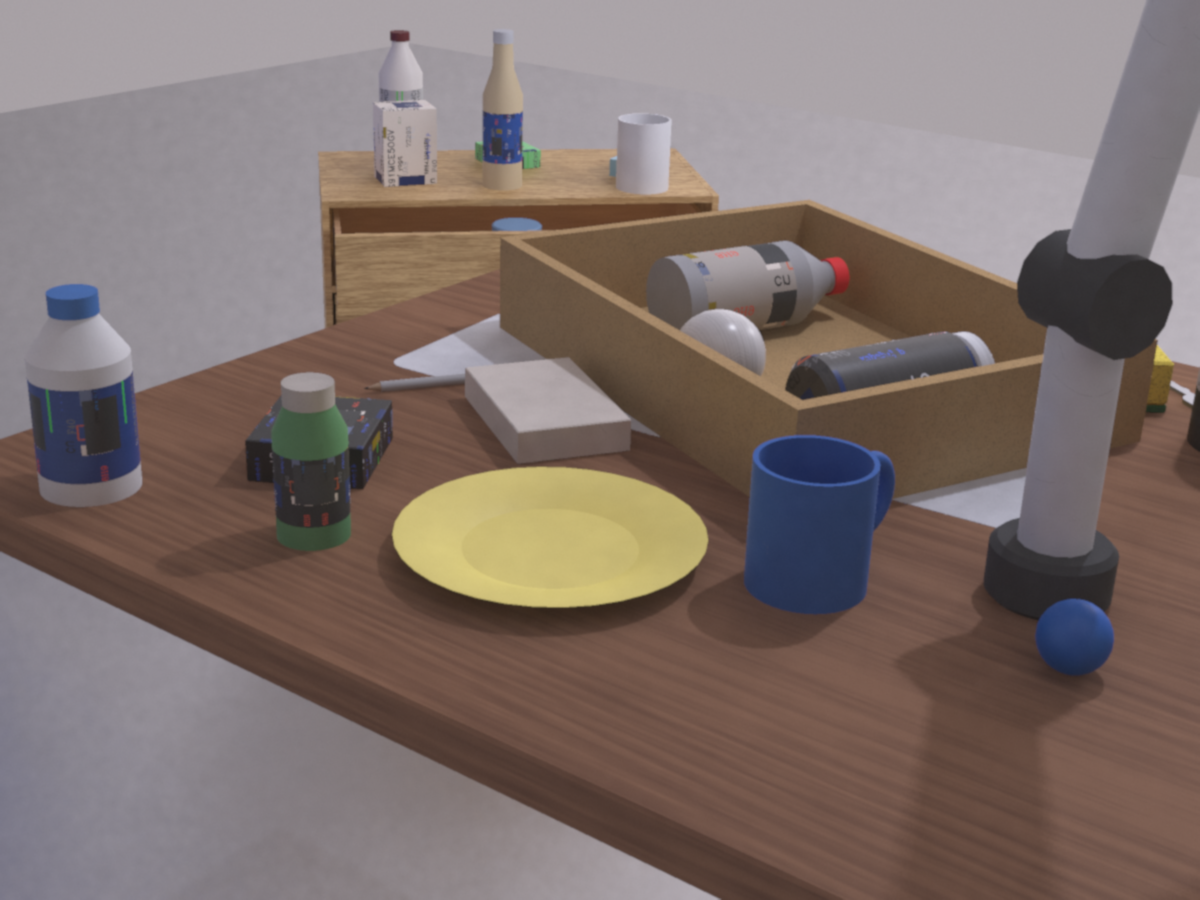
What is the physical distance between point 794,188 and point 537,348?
4043 millimetres

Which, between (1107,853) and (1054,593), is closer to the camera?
(1107,853)

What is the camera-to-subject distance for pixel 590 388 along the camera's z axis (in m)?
1.14

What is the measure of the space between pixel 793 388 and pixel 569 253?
28.7 centimetres

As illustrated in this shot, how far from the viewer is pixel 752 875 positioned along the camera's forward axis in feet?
2.32

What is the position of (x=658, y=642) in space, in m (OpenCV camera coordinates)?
(0.031, 0.102, 0.872)

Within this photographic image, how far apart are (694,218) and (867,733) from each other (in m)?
0.66

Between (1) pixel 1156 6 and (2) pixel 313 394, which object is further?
(2) pixel 313 394

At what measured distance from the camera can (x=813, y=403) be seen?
0.99 meters

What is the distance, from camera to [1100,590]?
899 mm

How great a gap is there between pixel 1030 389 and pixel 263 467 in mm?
496

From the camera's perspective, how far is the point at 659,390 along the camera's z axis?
1120mm

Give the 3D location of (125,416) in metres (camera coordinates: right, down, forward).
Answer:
(-0.288, -0.020, 0.998)

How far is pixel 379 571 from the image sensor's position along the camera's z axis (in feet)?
3.07

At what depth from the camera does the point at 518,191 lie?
2474mm

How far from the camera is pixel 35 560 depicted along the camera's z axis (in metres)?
0.98
